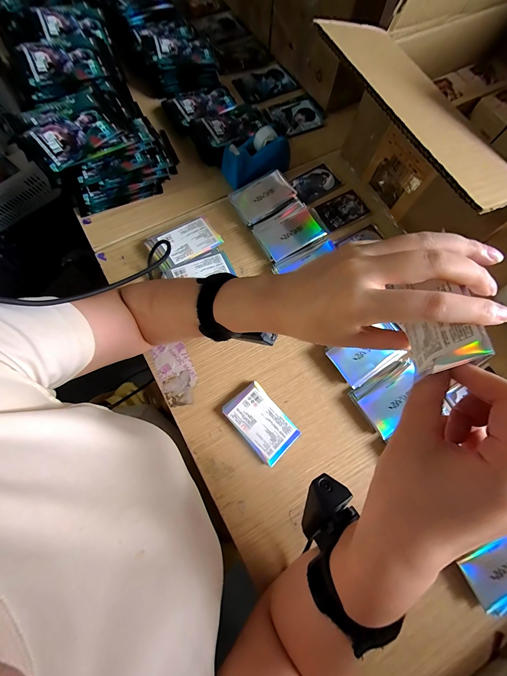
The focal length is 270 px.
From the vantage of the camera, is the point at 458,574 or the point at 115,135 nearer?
the point at 458,574

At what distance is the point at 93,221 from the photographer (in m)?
0.443

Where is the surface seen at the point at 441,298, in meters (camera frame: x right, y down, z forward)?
(0.100, -0.021, 0.143)

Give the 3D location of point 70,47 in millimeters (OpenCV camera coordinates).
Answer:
(-300, -476, 439)

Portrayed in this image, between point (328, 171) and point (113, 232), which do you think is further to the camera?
point (328, 171)

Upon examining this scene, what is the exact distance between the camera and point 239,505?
13.50 inches

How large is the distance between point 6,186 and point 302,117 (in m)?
0.659

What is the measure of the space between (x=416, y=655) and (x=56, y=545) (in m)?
0.423

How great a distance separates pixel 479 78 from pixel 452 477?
68.5cm

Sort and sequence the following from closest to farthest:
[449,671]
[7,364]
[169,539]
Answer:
[7,364], [169,539], [449,671]

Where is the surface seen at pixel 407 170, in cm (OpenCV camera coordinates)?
(23.3, -25.3, 40.5)

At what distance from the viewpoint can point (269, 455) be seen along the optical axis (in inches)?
13.84

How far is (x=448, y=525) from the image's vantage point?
13.0cm

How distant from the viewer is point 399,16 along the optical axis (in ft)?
1.103

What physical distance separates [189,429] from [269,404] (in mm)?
113

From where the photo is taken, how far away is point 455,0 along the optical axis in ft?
1.158

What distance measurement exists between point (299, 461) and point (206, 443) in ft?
0.415

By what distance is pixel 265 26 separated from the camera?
0.555 m

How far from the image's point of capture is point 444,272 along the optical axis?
0.154m

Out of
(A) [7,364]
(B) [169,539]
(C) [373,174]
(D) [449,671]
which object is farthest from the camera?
(C) [373,174]

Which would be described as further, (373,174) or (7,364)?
(373,174)

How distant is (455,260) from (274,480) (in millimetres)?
318

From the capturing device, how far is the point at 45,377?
220 mm
